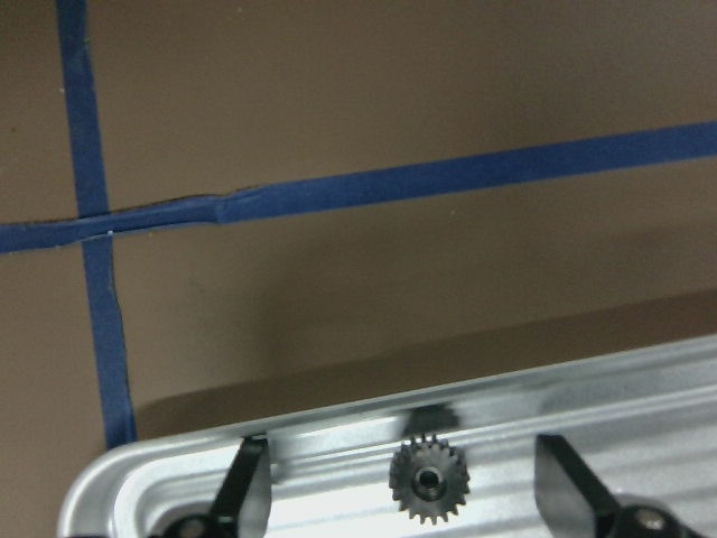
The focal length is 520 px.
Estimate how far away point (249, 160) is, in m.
0.158
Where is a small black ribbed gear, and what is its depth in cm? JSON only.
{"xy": [429, 479], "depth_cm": 14.0}
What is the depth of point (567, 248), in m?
0.149
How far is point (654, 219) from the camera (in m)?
0.147
